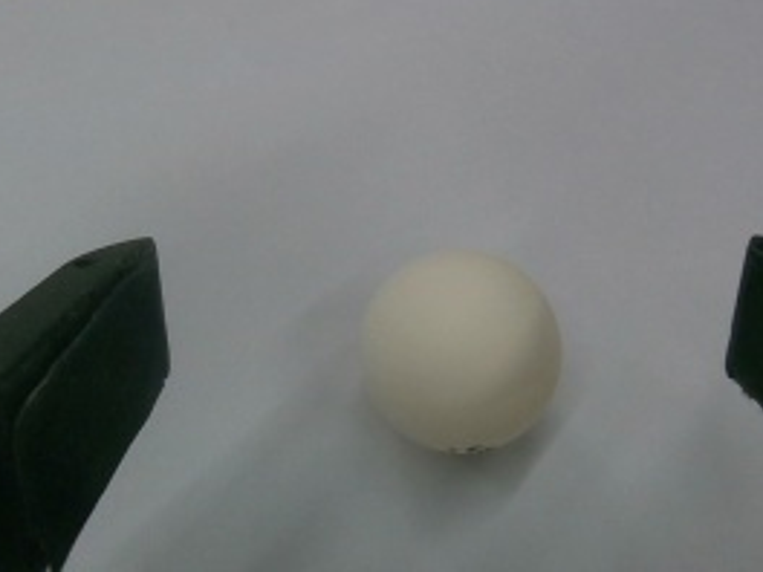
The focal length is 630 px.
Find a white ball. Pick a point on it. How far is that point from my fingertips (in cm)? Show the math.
Where the fingertips would meet: pixel (435, 267), depth ≈ 11.4 cm
White ball: pixel (460, 322), depth ≈ 11.3 cm
Ahead = object depth − fingertip depth = 11.3 − 11.4 = -0.1 cm
Right of the fingertips ≈ 0.5 cm
Down from the fingertips ≈ 1.0 cm
Distance = √(ahead² + right² + down²) = √((-0.1)² + 0.5² + 1.0²) = 1.1 cm
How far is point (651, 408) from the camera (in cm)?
14.5
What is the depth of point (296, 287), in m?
0.158
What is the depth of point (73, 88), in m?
0.201
